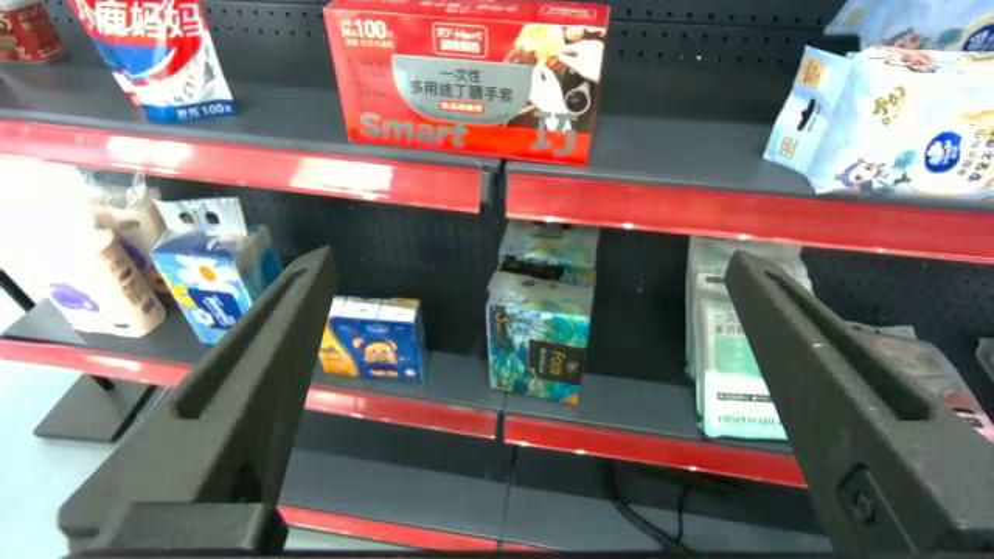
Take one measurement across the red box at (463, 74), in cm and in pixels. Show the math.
Actual span ≈ 23.3 cm
Opposite edges: (334, 64), (599, 85)
Span in the image = √((599 − 334)² + (85 − 64)²) = 266 px
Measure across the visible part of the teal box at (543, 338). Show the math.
Actual span ≈ 12.7 cm
Opposite edges: (488, 330), (587, 345)
Span in the image = √((587 − 488)² + (345 − 330)²) = 100 px
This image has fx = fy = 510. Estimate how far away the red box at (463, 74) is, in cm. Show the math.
Distance = focal length × actual span ÷ span in the image = 510 × 23.3 ÷ 266 = 44.7 cm
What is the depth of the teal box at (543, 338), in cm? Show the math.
Distance = focal length × actual span ÷ span in the image = 510 × 12.7 ÷ 100 = 64.8 cm
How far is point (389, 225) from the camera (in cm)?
90.1
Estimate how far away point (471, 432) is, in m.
0.73
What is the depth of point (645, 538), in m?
0.95
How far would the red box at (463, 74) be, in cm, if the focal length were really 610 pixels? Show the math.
Distance = focal length × actual span ÷ span in the image = 610 × 23.3 ÷ 266 = 53.4 cm
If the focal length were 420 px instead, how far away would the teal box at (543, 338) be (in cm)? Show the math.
Distance = focal length × actual span ÷ span in the image = 420 × 12.7 ÷ 100 = 53.3 cm
